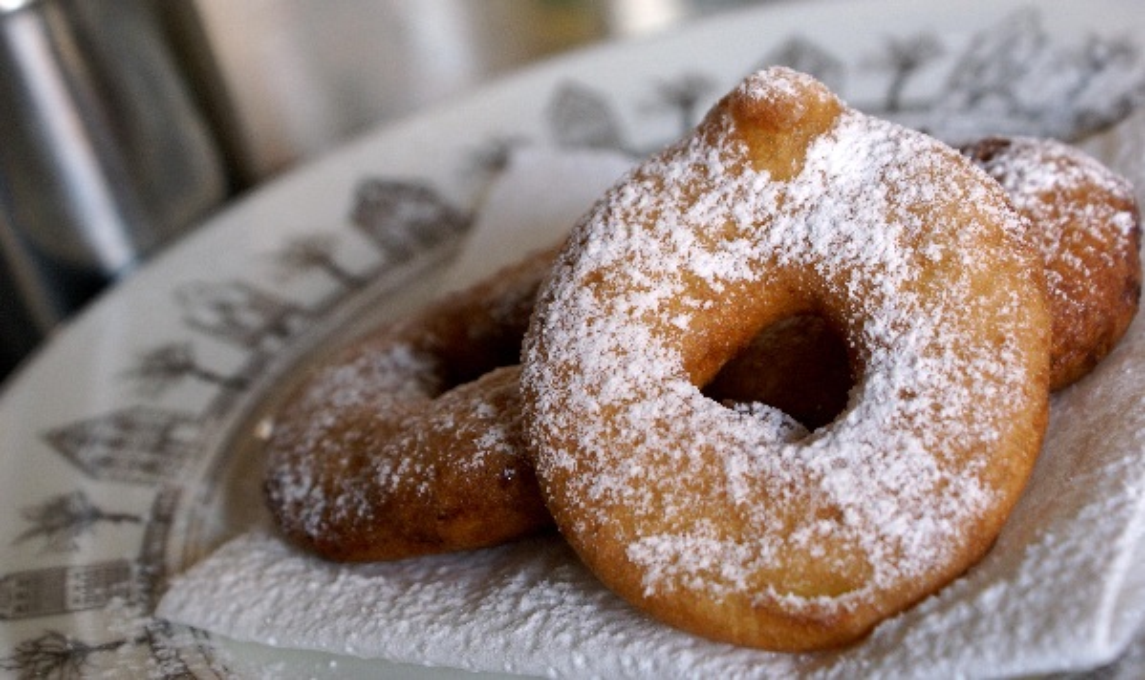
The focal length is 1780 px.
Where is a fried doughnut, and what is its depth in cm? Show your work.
Position in the image: (757, 470)
Edge pixels: (683, 625), (889, 127)
Apparent size = sqrt((889 - 683)^2 + (625 - 127)^2) = 539 px
Real size: about 8.2 cm
Depth = focal length * real size / apparent size = 1780 * 8.2 / 539 = 27.1 cm
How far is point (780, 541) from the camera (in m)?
0.259
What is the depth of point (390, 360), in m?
0.339
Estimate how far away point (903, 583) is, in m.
0.256
